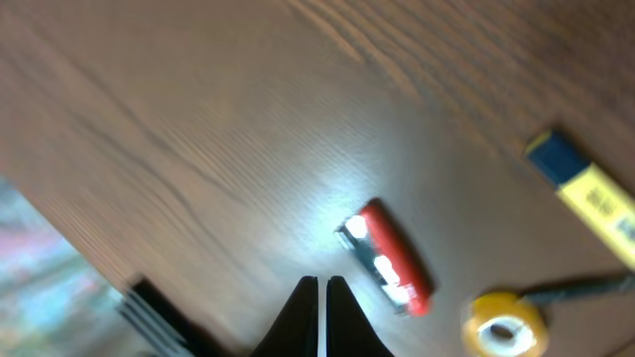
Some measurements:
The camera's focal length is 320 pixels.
- front-most of pixel <331, 121>, pixel <170, 273>: pixel <331, 121>
- pixel <64, 39> z distance from camera: 0.386 m
- more distant of pixel <103, 234> / pixel <337, 22>: pixel <103, 234>
- 3D dist pixel <103, 234> to pixel <337, 22>: 0.419 m
- camera-to-pixel <307, 115> distance: 0.292 m
